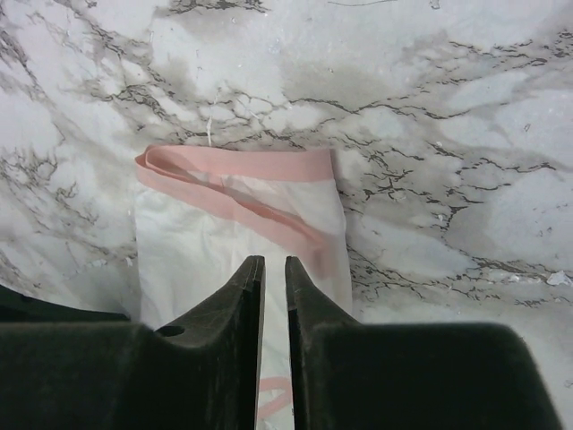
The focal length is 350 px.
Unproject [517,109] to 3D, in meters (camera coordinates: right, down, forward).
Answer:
(0.095, -0.045, 0.144)

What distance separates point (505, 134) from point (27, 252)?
1.346 ft

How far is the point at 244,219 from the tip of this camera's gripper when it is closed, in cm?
6.8

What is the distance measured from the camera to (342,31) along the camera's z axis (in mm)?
164

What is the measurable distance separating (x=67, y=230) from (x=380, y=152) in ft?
0.909

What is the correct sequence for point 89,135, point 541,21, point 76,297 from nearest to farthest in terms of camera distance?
point 541,21 < point 89,135 < point 76,297

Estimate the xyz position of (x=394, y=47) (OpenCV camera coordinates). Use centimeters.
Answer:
(4.7, -7.7, 15.6)

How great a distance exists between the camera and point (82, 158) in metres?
0.268

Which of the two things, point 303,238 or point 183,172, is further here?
point 183,172

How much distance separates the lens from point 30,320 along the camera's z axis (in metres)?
0.238

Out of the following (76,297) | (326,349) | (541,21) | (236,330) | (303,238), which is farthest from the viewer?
(76,297)

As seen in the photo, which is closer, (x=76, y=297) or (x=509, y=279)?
(x=509, y=279)

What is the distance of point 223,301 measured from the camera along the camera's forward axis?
0.301 ft

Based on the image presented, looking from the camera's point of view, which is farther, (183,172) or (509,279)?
(183,172)

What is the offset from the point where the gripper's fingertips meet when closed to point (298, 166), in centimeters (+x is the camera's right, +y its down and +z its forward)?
(1.1, -4.7, 3.9)

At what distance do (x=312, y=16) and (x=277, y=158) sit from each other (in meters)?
0.071

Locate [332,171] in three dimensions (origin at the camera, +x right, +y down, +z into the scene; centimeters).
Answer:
(2.3, -2.4, 18.6)

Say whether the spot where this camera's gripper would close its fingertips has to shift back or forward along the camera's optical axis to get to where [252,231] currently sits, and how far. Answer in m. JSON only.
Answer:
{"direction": "forward", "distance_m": 0.062}

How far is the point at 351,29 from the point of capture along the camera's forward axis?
0.162 meters

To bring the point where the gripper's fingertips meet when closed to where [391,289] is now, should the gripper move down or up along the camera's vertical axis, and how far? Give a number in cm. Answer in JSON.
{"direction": "down", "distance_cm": 2.0}

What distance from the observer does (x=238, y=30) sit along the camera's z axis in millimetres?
185

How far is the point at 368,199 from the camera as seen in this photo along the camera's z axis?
0.182m

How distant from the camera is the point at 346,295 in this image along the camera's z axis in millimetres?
200

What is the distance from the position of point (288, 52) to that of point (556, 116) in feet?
0.401

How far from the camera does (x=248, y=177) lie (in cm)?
20.5

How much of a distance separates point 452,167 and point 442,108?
2.7 centimetres

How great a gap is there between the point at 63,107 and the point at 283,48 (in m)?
0.186
